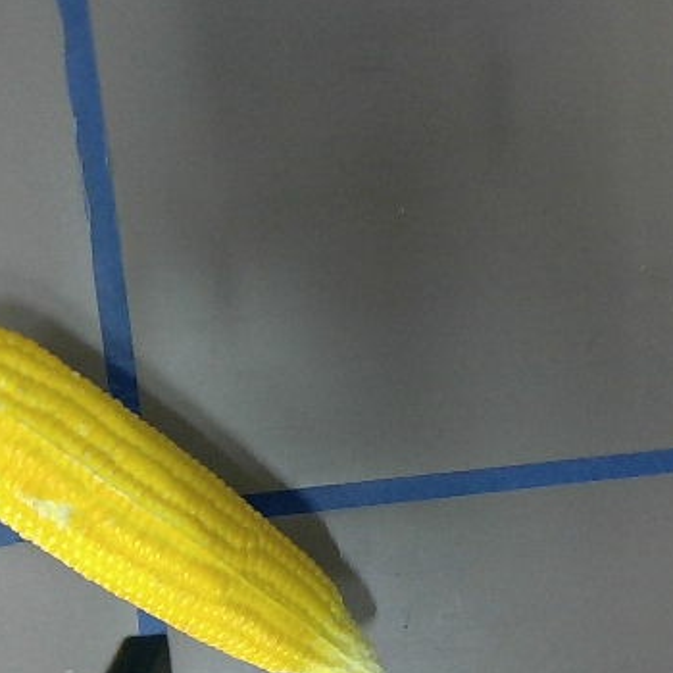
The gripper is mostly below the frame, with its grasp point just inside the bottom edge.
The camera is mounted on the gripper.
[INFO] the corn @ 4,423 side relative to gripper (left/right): left
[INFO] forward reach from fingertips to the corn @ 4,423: 10.8 cm
